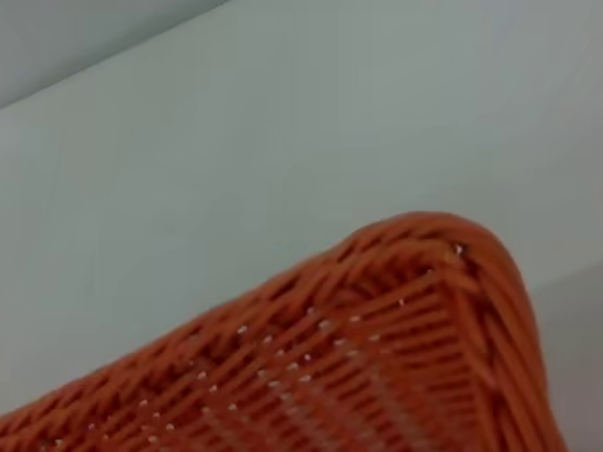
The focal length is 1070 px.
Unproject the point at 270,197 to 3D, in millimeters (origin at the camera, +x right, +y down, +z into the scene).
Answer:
(-13, -12, 460)

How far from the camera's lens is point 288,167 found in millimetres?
465

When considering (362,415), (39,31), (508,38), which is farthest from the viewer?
(39,31)

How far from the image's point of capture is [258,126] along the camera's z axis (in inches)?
19.49

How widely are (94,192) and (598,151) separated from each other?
0.274 meters

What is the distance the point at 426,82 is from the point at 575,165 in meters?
0.089

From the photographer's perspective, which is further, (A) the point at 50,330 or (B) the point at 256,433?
(A) the point at 50,330

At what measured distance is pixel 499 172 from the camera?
39.4cm

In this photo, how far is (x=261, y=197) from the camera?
46.4 cm

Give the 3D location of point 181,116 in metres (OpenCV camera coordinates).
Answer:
(-0.060, -0.056, 0.540)

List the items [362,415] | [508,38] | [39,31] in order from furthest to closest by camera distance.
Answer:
1. [39,31]
2. [508,38]
3. [362,415]

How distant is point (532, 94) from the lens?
406 mm

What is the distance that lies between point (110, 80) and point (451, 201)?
27.2 centimetres

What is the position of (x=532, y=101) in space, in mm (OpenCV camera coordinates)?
(87, -47, 404)

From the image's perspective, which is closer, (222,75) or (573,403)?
(573,403)

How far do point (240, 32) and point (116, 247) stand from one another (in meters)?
0.129

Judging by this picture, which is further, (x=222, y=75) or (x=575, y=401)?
(x=222, y=75)

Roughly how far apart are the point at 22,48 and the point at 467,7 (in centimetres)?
28.5

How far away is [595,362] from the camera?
0.332 meters

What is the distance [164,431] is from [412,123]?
182 millimetres

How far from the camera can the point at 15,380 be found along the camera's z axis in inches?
19.84

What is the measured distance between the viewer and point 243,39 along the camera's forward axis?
0.544 meters

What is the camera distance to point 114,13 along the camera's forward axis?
58.8 cm
